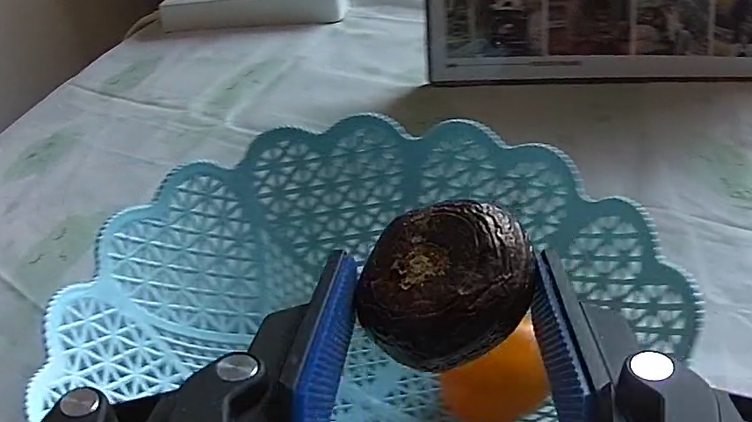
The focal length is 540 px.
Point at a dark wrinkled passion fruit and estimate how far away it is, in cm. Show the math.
Position in the image: (447, 275)
Endpoints: (382, 347), (512, 216)
Apparent span = √((512 − 382)² + (347 − 216)²) = 185 px
Real span ≈ 4.1 cm
Distance = focal length × real span / apparent span = 540 × 4.1 / 185 = 12.0 cm
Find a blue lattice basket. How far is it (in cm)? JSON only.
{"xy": [227, 246], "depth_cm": 21.6}
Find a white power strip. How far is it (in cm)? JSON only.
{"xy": [296, 1], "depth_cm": 46.8}
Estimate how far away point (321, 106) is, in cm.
35.8
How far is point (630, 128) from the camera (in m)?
0.328
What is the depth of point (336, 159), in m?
0.239
